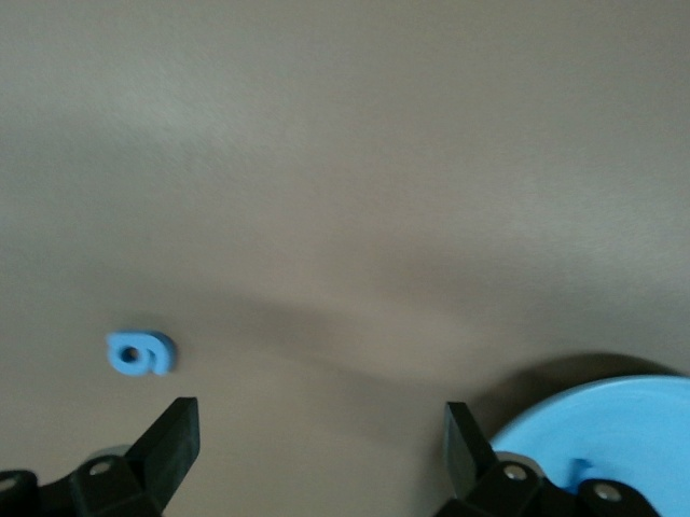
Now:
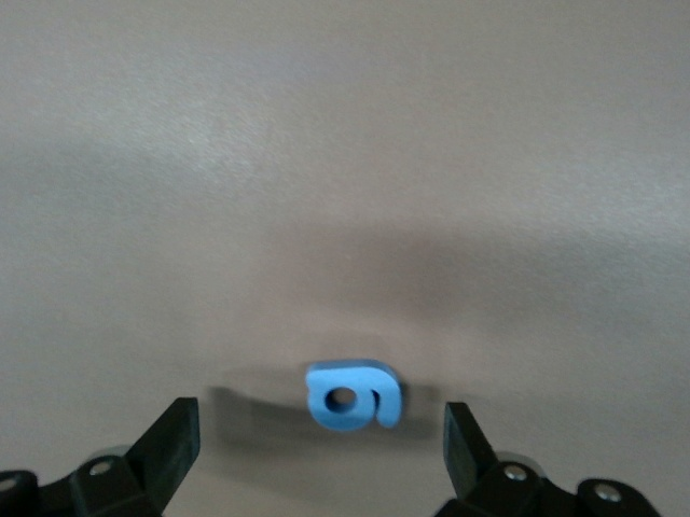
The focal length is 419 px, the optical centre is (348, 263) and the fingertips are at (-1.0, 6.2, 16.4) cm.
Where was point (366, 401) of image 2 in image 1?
[145, 356]
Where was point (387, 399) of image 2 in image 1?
[158, 356]
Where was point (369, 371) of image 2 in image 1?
[148, 337]
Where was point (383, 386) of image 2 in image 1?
[155, 347]
